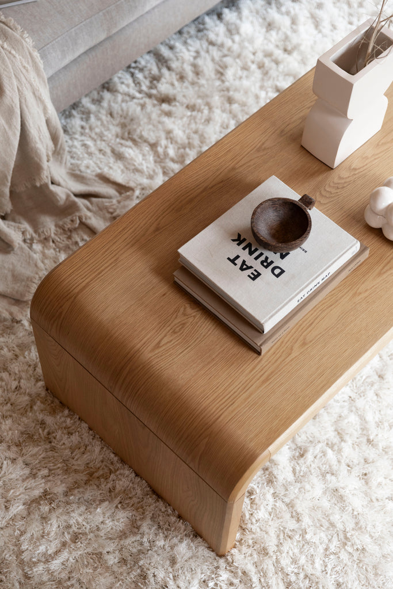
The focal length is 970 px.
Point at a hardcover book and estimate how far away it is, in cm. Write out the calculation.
Location: (243, 323)
Edges: (207, 309), (366, 256)
Apparent span = sqrt((366 - 207)**2 + (309 - 256)**2) = 168 px
Real span ~ 31.6 cm
Depth = focal length * real span / apparent span = 970 * 31.6 / 168 = 182.5 cm
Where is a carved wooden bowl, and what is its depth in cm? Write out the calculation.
Location: (282, 223)
Edges: (254, 237), (315, 203)
Apparent span = sqrt((315 - 254)**2 + (237 - 203)**2) = 70 px
Real span ~ 13.2 cm
Depth = focal length * real span / apparent span = 970 * 13.2 / 70 = 182.9 cm
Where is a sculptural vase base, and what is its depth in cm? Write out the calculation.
Location: (340, 130)
Edges: (302, 145), (385, 112)
Apparent span = sqrt((385 - 302)**2 + (145 - 112)**2) = 89 px
Real span ~ 18.4 cm
Depth = focal length * real span / apparent span = 970 * 18.4 / 89 = 200.5 cm
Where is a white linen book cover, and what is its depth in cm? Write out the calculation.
Location: (264, 268)
Edges: (183, 264), (358, 248)
Apparent span = sqrt((358 - 183)**2 + (264 - 248)**2) = 176 px
Real span ~ 33.0 cm
Depth = focal length * real span / apparent span = 970 * 33.0 / 176 = 181.9 cm
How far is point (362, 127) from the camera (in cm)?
201.3
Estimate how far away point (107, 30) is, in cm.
241.2
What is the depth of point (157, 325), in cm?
182.4
